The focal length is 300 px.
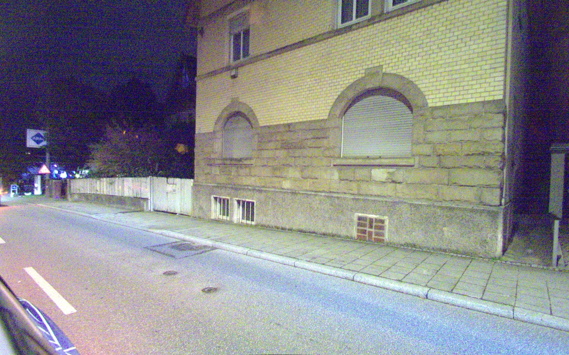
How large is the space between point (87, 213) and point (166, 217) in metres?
4.43

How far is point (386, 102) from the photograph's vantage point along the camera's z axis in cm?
646

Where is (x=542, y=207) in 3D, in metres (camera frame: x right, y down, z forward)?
(9.53, 1.09, 10.72)

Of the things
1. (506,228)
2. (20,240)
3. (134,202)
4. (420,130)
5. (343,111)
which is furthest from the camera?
(134,202)

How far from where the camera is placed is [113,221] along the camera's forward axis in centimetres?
1075

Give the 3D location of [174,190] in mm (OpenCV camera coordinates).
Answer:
(-4265, 533, 11979)

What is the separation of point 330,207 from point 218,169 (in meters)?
4.55

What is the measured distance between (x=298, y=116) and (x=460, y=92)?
365 cm

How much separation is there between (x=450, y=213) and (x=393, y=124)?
211 centimetres

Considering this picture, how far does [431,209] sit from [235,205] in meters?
5.75

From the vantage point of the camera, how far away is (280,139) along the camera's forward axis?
8.18 meters

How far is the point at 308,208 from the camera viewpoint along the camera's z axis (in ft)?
24.3

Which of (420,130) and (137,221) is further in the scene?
(137,221)

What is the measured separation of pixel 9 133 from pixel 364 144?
46.9 m

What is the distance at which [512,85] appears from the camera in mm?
5134

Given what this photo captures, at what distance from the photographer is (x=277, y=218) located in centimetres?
816

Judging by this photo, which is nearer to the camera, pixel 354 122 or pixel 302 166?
pixel 354 122

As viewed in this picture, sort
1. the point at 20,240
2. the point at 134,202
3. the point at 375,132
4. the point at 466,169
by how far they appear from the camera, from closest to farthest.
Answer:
the point at 466,169, the point at 375,132, the point at 20,240, the point at 134,202

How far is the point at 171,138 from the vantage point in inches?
902

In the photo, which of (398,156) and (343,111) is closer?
(398,156)

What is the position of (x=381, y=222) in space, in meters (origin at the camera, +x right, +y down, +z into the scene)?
(2.12, 0.95, 6.17)

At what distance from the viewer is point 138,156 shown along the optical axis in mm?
17272

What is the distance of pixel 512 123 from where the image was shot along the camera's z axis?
200 inches
